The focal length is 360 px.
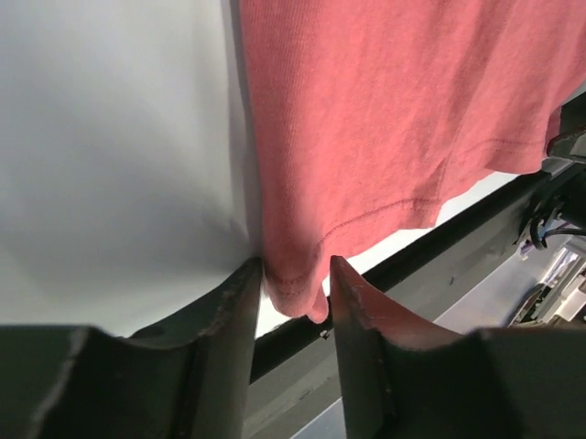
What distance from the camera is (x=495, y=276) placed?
0.464 m

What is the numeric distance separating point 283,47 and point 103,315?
96 millimetres

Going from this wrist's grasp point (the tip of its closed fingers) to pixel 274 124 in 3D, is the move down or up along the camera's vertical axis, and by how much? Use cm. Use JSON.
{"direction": "up", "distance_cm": 4.6}

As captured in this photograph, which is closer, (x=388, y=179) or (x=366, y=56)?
(x=366, y=56)

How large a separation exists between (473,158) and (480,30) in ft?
0.281

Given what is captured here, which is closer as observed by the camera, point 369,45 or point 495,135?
point 369,45

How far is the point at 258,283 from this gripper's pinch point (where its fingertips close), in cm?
1.8

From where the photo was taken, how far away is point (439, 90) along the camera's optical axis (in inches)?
5.93

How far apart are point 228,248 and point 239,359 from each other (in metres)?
0.043

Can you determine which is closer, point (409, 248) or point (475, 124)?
point (475, 124)

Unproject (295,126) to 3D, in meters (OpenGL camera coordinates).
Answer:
(0.000, 0.028, -0.105)

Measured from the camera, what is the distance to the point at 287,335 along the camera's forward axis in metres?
0.212

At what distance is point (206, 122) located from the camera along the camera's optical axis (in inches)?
3.82

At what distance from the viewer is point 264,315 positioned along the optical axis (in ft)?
0.578

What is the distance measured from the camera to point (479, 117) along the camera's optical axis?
0.618 ft

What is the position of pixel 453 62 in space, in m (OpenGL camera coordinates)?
(0.064, 0.065, -0.144)

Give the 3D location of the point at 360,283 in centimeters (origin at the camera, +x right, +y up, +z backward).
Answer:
(2.0, -1.9, -11.1)

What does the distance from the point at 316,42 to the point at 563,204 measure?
0.428 meters

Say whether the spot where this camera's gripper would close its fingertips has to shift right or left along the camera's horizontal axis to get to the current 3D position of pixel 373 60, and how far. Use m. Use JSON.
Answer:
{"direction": "right", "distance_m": 0.028}

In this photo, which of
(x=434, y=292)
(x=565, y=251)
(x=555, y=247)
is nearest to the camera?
(x=434, y=292)

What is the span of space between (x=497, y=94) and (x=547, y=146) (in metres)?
0.105

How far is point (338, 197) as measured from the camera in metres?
0.148

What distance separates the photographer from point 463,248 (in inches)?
12.31

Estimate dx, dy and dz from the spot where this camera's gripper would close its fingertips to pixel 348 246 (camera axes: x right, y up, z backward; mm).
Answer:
(27, 6, -21)

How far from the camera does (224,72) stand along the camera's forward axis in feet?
0.302

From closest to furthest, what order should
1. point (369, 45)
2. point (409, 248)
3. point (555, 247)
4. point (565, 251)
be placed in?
point (369, 45) < point (409, 248) < point (555, 247) < point (565, 251)

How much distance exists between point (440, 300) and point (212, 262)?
0.289 m
